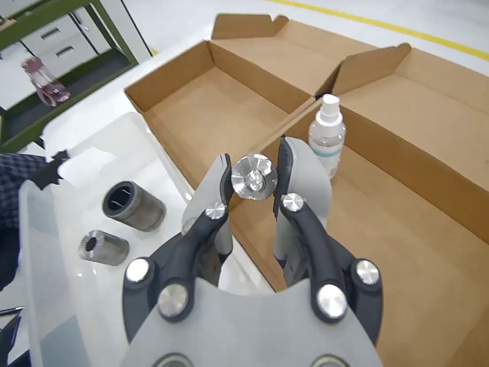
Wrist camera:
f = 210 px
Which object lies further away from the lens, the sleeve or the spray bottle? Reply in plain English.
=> That would be the sleeve.
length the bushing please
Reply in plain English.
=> Around 0.062 m long.
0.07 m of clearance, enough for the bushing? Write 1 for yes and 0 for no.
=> 1
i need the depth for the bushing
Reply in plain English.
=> It's about 0.265 m away.
